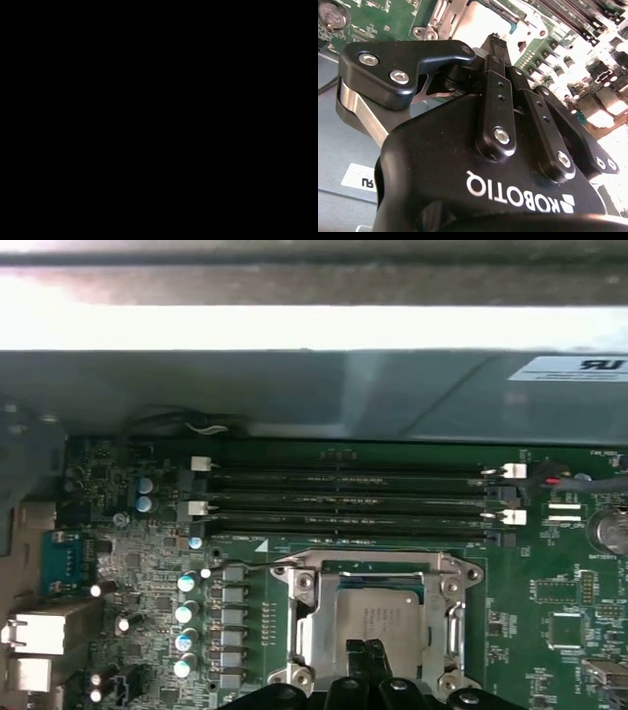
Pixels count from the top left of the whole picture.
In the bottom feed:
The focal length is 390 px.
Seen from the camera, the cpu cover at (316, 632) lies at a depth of 18.2 cm.
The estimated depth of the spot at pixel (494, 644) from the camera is 18.7 cm.
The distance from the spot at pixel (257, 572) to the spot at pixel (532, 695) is 14.5 cm.
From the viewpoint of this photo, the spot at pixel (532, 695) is 18.5 cm away.
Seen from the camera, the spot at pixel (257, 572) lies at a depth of 19.3 cm.
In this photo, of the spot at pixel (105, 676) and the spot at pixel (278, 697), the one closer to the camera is the spot at pixel (278, 697).
